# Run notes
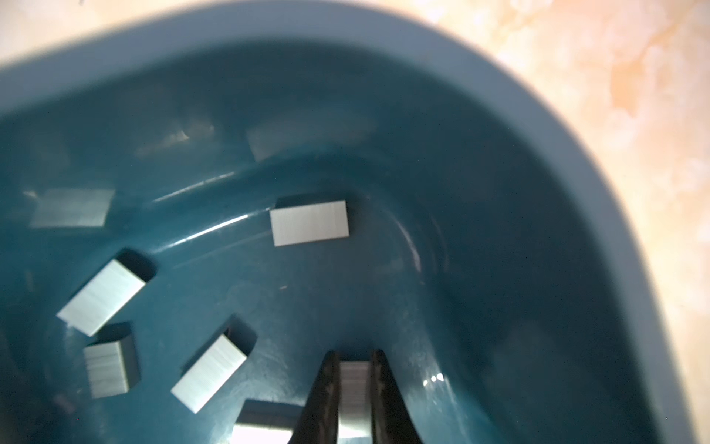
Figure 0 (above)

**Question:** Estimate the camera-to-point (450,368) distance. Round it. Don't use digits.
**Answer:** nine centimetres

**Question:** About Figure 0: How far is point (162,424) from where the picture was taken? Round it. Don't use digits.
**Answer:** nine centimetres

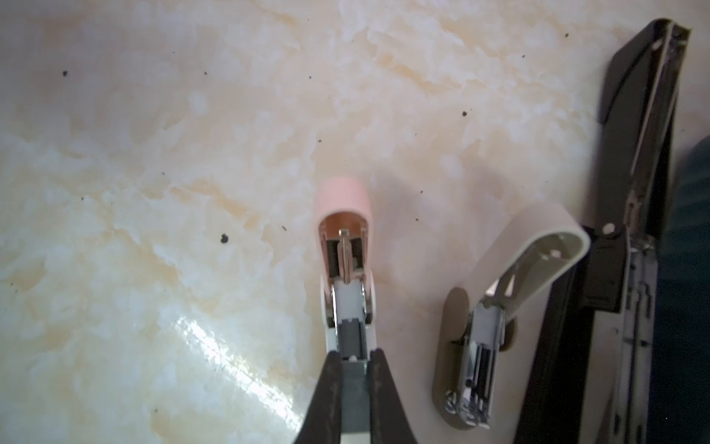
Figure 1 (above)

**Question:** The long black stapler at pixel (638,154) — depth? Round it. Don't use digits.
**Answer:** fourteen centimetres

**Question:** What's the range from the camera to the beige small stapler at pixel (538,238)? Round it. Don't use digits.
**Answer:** nine centimetres

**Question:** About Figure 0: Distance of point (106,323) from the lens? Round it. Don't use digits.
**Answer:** nine centimetres

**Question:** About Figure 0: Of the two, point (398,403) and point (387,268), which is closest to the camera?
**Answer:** point (398,403)

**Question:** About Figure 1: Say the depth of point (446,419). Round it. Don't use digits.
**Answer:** thirteen centimetres

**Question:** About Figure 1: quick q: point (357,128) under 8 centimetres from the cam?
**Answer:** no

